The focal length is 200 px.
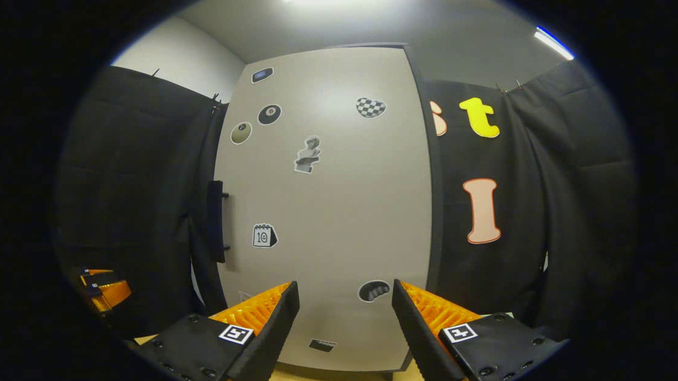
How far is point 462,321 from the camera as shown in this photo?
6.5 cm

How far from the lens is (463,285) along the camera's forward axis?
0.575m

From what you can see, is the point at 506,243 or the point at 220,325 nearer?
the point at 220,325

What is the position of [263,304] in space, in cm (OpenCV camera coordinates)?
(-5.0, 8.2, 9.8)

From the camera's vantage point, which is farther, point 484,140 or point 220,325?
point 484,140

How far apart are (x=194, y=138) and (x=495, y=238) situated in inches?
48.73

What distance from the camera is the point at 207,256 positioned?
46.2cm

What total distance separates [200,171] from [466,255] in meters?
1.039

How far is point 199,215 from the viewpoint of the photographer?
1.638 feet

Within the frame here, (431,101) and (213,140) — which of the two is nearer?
(213,140)

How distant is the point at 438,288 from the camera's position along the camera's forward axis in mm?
608

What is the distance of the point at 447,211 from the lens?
2.192ft

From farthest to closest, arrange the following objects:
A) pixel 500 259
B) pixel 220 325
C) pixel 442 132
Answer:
pixel 442 132, pixel 500 259, pixel 220 325

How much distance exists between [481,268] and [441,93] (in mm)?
941

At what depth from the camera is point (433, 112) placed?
76.4cm

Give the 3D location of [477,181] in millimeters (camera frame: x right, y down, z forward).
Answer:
(566, -53, 647)

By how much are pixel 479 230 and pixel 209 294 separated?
1020 millimetres

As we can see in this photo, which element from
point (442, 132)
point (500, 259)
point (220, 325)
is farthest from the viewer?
point (442, 132)

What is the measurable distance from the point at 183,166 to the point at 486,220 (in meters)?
1.173

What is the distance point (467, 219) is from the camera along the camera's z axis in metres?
0.633

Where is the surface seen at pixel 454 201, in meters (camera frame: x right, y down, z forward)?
(0.456, 0.043, 0.667)

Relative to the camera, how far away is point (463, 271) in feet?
1.943

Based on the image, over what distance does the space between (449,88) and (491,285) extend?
1.091 metres
